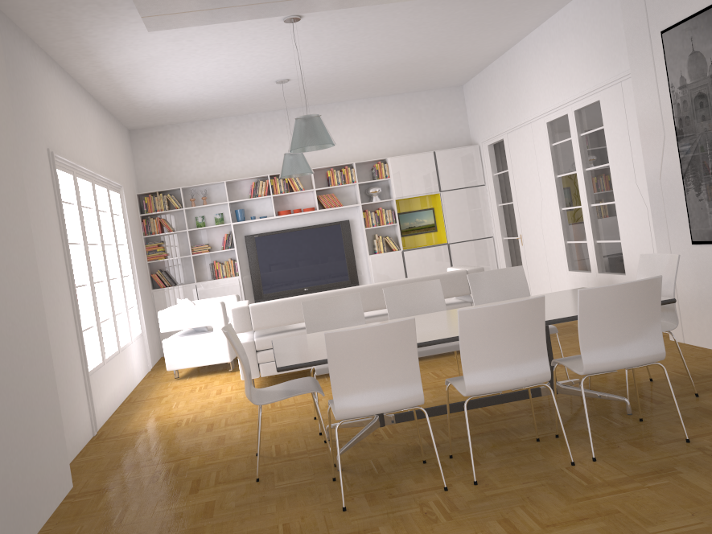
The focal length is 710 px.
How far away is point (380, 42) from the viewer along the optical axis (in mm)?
8052

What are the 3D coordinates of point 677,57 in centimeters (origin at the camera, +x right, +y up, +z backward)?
(257, 168, -574)

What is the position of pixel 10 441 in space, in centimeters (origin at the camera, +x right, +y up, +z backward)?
(-186, -94, -382)

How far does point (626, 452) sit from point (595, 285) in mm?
4505

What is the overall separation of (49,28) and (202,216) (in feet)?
17.2

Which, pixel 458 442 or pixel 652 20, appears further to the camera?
pixel 652 20

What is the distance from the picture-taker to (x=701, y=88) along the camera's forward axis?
5508 millimetres

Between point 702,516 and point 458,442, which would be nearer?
point 702,516

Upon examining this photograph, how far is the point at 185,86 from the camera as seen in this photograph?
28.4 ft

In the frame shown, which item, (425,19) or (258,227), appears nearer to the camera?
(425,19)

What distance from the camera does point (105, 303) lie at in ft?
25.2

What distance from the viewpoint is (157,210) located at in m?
10.6

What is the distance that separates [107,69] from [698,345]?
6.29 metres

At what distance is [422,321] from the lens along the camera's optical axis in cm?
498

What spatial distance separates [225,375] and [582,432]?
478cm

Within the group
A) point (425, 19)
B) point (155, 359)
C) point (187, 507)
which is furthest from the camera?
point (155, 359)

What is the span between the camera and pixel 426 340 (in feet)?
13.6

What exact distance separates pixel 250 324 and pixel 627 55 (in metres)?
4.44

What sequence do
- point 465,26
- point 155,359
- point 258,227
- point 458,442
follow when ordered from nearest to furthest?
point 458,442
point 465,26
point 155,359
point 258,227

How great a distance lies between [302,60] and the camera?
27.3 ft

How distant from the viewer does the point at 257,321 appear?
7068mm

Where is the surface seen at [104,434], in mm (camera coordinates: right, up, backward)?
(-2179, -1455, -6178)

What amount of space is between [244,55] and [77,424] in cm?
421
